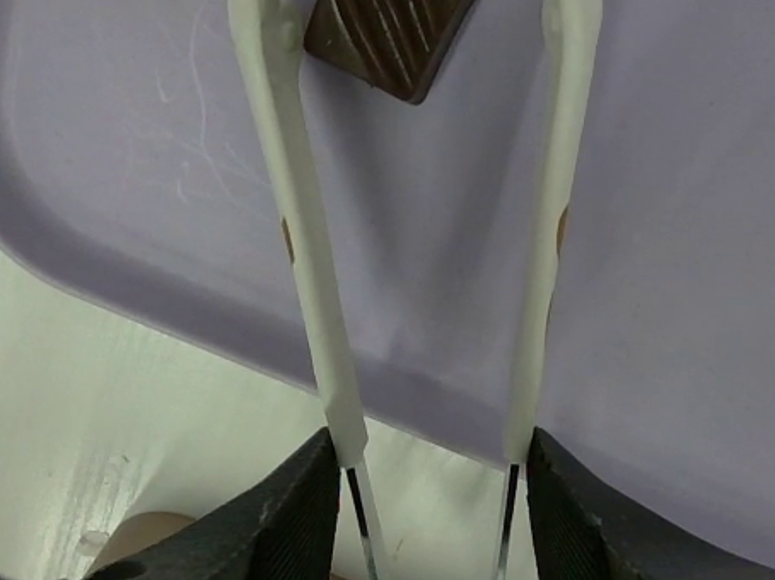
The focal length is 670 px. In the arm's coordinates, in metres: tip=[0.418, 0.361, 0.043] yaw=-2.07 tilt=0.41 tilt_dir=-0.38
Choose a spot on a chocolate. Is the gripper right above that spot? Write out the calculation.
Chocolate: pixel (391, 11)
Where the gripper would land: (437, 386)
Offset right in the image ≈ -0.007 m
Offset up in the image ≈ 0.087 m
Image right, in the arm's axes = (cos(yaw), sin(yaw)) = (cos(-2.07), sin(-2.07)) = (-0.479, -0.878)
Image up, in the arm's axes = (-sin(yaw), cos(yaw)) = (0.878, -0.479)
Move = offset right × image right + offset up × image up = -0.007 × (-0.479, -0.878) + 0.087 × (0.878, -0.479) = (0.080, -0.036) m
New position = tip + move = (0.418, 0.361) + (0.080, -0.036) = (0.498, 0.325) m
Length of the move = √(0.080² + (-0.036)²) = 0.088 m
Lined up (within 0.02 m)? 0.088 ≥ 0.02, so no
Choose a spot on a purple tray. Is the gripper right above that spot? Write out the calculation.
Purple tray: pixel (770, 340)
Where the gripper would land: (437, 386)
Offset right in the image ≈ 0.081 m
Offset up in the image ≈ 0.016 m
Image right, in the arm's axes = (cos(yaw), sin(yaw)) = (cos(-2.07), sin(-2.07)) = (-0.479, -0.878)
Image up, in the arm's axes = (-sin(yaw), cos(yaw)) = (0.878, -0.479)
Move = offset right × image right + offset up × image up = 0.081 × (-0.479, -0.878) + 0.016 × (0.878, -0.479) = (-0.025, -0.079) m
New position = tip + move = (0.418, 0.361) + (-0.025, -0.079) = (0.393, 0.282) m
Length of the move = √((-0.025)² + (-0.079)²) = 0.083 m
Lined up (within 0.02 m)? 0.083 ≥ 0.02, so no
